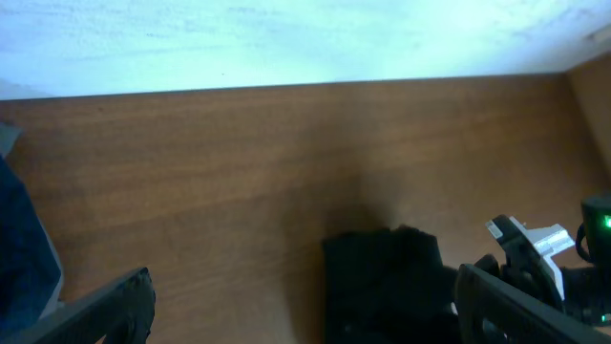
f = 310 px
Checking point x=51, y=307 against point x=355, y=288, the one with less depth is point x=51, y=307.
Checking point x=292, y=72 against point x=175, y=257, the one with less depth is point x=175, y=257.
Checking point x=532, y=18 against point x=114, y=116, the one with less depth is point x=114, y=116.
The scene depth at point x=327, y=64 is 428mm.
The Euclidean distance from point x=51, y=307 to point x=114, y=116 measures 201mm.
